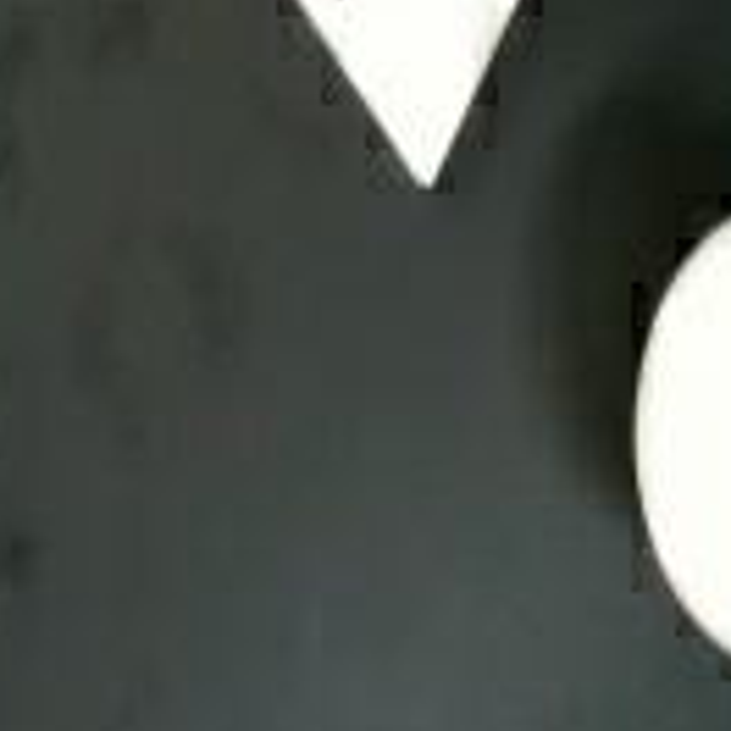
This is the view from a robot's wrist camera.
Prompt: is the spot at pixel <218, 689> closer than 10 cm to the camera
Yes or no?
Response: No.

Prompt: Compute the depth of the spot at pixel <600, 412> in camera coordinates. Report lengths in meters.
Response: 0.24 m.

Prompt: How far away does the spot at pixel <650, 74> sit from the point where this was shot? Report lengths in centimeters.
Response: 23 cm.

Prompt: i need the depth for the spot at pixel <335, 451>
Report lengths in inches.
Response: 9 in.

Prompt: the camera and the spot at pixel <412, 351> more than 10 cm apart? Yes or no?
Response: Yes.

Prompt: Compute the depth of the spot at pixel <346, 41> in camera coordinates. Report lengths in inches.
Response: 8 in.

